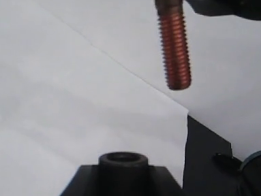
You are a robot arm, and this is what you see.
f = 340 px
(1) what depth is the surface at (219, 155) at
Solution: Roughly 0.685 metres from the viewpoint.
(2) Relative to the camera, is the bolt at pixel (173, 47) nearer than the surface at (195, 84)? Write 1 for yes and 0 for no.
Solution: 1
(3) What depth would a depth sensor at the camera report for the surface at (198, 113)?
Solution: 0.756 metres from the camera.
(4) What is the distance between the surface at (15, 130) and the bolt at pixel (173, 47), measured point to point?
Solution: My estimate is 0.335 metres.
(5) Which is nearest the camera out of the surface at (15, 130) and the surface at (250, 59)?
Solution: Looks like the surface at (15, 130).
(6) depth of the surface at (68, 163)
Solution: The camera is 0.454 metres from the surface at (68, 163).
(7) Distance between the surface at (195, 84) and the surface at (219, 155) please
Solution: roughly 0.156 metres
